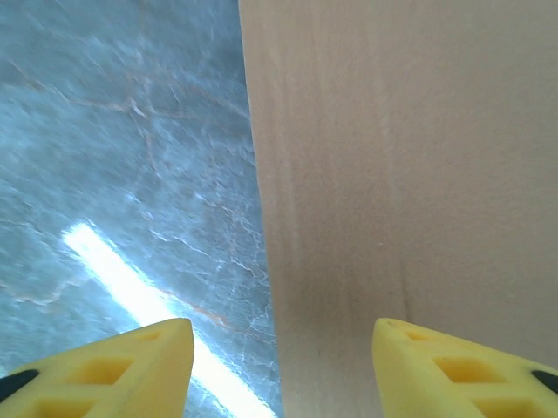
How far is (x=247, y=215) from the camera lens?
0.185 metres

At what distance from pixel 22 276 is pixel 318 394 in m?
0.177

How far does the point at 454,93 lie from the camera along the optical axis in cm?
18.1

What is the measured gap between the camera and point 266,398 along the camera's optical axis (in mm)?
180

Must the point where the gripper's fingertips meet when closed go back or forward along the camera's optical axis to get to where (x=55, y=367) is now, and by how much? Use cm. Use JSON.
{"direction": "back", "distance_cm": 2.8}

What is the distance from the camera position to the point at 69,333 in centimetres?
18.8

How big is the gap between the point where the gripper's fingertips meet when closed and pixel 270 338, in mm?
95

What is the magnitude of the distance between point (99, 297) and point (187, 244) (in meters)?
0.058

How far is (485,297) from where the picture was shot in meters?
0.171

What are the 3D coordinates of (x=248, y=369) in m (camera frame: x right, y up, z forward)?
(-0.018, -0.087, 0.181)

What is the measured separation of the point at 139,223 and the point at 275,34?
0.130 metres

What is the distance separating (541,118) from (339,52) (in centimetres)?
11.2

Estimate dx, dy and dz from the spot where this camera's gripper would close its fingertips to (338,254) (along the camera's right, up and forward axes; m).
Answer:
(0.029, 0.010, 0.083)

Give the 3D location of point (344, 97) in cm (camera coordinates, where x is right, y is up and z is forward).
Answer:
(3.4, 5.9, 18.4)

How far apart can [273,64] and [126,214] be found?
11.6cm

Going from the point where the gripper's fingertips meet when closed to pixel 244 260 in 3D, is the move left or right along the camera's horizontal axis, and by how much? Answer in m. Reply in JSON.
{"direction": "left", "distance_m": 0.021}

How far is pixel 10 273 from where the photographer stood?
0.192 metres

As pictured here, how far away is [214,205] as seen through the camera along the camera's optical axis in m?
0.187

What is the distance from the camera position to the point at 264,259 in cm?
18.3

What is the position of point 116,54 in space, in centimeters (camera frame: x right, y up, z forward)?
(-9.6, 8.8, 19.5)

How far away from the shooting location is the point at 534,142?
6.96 inches

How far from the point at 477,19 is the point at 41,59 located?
24.7 centimetres
